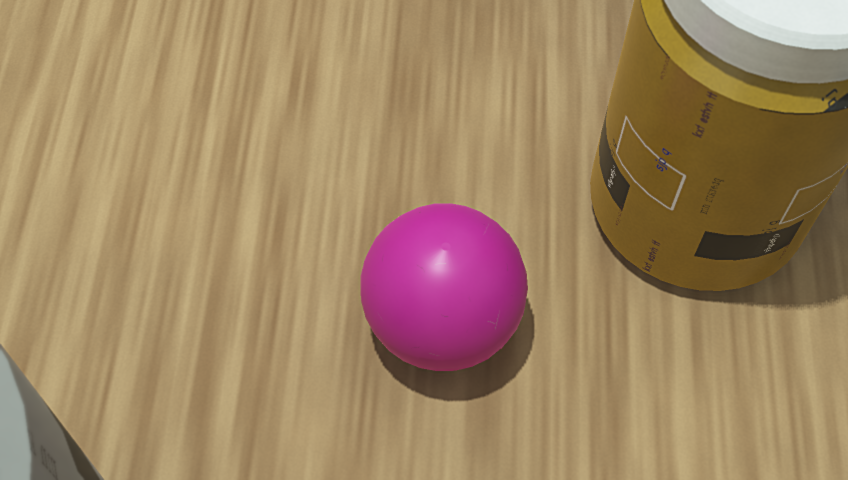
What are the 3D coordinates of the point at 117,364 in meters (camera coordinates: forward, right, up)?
(0.308, -0.082, -0.033)

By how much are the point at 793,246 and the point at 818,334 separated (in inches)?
1.06

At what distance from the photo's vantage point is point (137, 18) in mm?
366

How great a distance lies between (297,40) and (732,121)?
15.9cm

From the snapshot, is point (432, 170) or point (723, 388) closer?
point (723, 388)

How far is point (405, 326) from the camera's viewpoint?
27.9 centimetres

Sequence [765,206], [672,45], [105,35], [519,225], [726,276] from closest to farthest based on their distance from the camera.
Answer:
[672,45] < [765,206] < [726,276] < [519,225] < [105,35]

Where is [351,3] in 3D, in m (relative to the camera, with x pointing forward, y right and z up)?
(0.369, -0.023, 0.075)

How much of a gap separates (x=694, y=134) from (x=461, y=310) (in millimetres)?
68

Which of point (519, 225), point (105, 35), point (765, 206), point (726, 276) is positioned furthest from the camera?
point (105, 35)

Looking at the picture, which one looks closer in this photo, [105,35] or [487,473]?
[487,473]

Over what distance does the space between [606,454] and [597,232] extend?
6.6 cm

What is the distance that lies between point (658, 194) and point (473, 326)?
0.056 m

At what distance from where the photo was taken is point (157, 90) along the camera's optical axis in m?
0.352

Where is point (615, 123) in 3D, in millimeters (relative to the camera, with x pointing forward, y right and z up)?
(290, 48, 29)

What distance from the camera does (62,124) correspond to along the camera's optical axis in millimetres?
346

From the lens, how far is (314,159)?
340 mm

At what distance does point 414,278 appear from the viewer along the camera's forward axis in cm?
27.6

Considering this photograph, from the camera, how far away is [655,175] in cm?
28.0

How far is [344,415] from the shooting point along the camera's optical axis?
302 mm

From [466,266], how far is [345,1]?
0.130 metres

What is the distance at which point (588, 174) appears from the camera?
339mm
